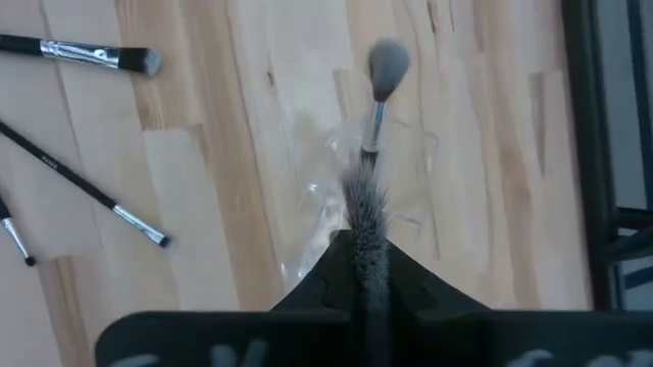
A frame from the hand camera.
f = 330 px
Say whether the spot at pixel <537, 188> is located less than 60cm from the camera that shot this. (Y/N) Y
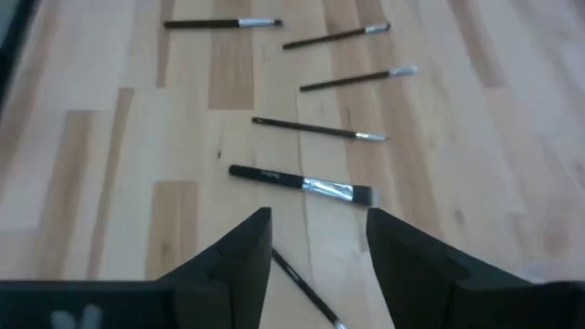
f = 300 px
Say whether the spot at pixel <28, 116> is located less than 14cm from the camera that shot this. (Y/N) N
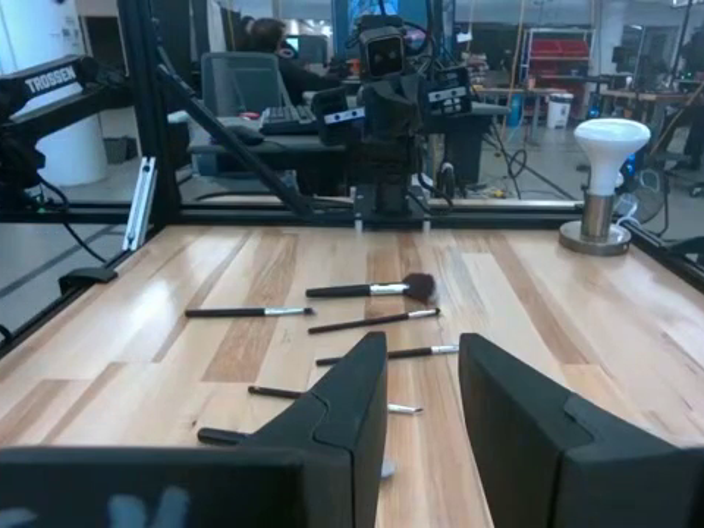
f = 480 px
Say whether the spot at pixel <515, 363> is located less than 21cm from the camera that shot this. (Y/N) Y
